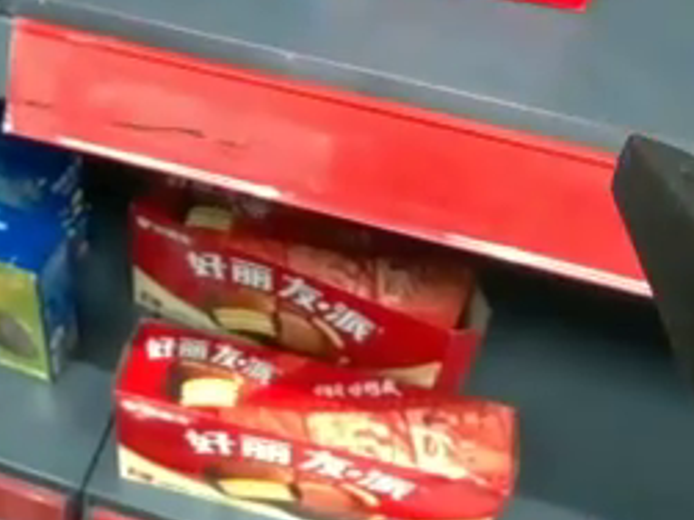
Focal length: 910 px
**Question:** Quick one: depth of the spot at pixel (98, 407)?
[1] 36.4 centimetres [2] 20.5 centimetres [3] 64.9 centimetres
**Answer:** [3] 64.9 centimetres

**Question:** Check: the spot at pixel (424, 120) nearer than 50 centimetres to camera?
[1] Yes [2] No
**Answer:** [1] Yes

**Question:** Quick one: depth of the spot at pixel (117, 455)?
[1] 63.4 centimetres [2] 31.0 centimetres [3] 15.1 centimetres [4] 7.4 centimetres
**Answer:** [1] 63.4 centimetres

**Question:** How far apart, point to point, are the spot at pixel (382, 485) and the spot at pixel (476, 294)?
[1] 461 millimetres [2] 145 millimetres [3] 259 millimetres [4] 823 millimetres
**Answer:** [2] 145 millimetres

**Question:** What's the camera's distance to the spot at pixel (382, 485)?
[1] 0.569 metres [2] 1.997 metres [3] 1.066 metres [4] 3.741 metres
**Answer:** [1] 0.569 metres

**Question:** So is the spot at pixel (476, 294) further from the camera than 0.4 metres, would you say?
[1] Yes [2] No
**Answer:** [1] Yes

